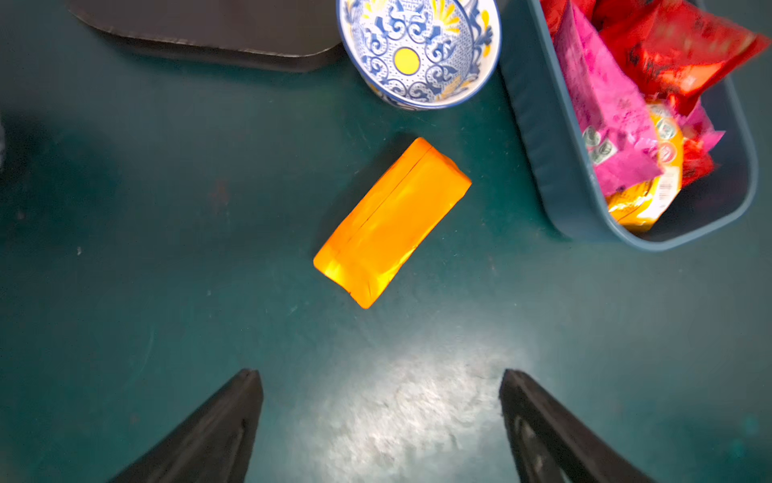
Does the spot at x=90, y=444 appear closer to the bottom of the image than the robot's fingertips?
Yes
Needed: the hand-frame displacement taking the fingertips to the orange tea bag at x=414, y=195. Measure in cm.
2.3 cm to the right, 2.2 cm up, 13.3 cm forward
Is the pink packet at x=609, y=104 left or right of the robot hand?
Right
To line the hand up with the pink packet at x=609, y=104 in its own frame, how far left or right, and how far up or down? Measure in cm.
14.5 cm to the right, 8.0 cm up
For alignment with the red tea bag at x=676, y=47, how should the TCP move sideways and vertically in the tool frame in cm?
21.1 cm to the right, 11.4 cm up
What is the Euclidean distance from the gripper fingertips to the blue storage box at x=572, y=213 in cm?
20.3 cm
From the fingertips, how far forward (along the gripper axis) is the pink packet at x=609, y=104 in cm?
12.8 cm
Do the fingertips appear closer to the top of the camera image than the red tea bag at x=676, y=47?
No
